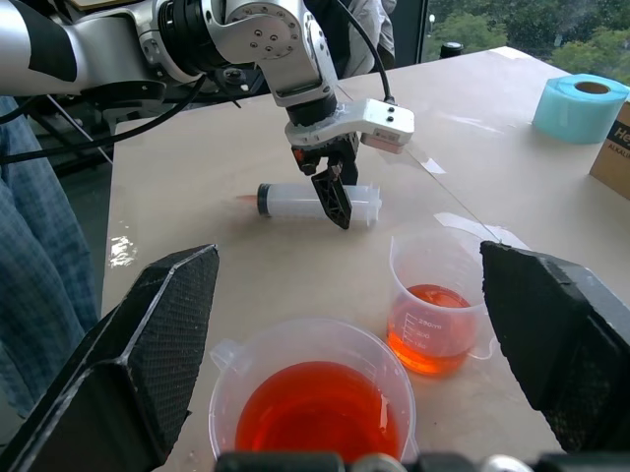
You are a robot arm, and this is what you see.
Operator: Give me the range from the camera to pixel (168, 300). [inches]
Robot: 2.8 inches from the camera.
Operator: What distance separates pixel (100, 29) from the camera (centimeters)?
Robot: Looks like 29.6 centimeters.
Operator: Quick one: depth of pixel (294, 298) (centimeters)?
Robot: Around 34.6 centimeters.
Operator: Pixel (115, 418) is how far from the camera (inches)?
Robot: The depth is 2.4 inches.
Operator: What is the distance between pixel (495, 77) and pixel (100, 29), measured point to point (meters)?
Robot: Looks like 0.617 meters.
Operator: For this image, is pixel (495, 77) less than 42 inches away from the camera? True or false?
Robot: True.
